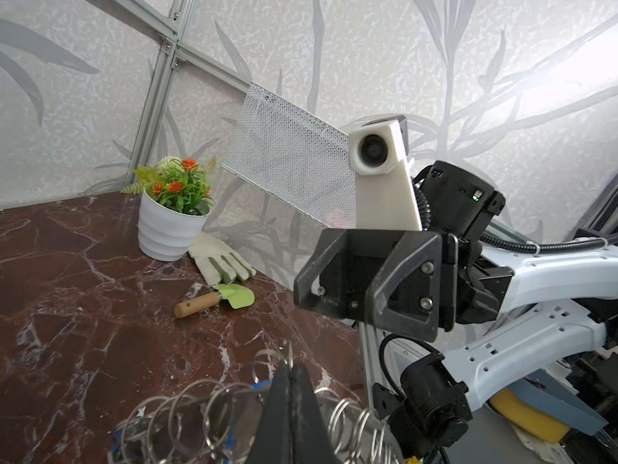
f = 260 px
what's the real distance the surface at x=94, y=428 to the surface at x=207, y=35 Approximately 0.732 m.
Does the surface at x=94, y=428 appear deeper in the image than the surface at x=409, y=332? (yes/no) Yes.
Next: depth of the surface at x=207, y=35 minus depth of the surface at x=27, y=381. 0.365 m farther.
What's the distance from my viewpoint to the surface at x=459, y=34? That's 0.565 m.
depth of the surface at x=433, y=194 Its depth is about 0.255 m.
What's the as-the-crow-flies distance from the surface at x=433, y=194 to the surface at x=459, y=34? Roughly 0.508 m.
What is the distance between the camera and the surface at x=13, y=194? Close to 0.444 m.
